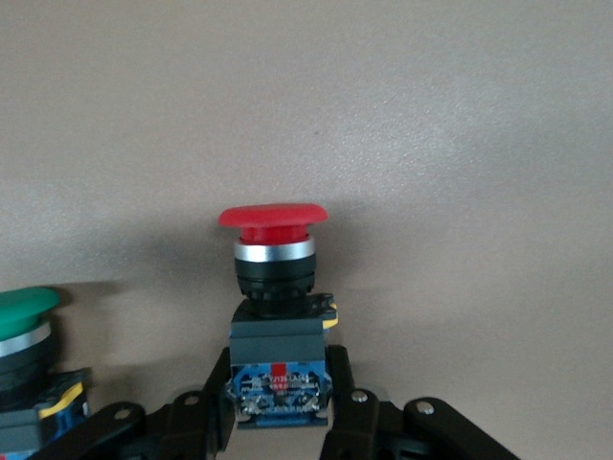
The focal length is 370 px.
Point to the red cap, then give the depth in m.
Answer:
(273,219), 0.127 m

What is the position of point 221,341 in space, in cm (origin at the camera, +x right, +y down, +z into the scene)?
(-3.7, 4.7, 15.7)

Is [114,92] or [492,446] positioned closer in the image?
[492,446]

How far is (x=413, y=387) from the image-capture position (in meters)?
0.158

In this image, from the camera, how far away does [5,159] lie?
151 millimetres

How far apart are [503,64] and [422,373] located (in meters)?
0.130

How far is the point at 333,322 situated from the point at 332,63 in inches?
3.94

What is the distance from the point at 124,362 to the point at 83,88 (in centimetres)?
11.5

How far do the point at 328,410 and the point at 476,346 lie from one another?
69 millimetres

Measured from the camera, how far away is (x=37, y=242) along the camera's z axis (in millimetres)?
154

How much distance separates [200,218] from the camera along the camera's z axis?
15.2 centimetres

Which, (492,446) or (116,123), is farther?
(116,123)

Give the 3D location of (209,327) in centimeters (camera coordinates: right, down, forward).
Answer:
(-4.2, 4.0, 15.6)

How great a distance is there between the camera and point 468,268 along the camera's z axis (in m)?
0.153

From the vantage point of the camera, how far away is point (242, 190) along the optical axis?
0.151m

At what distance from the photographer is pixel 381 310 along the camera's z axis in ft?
0.509

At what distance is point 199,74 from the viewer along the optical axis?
0.147 meters
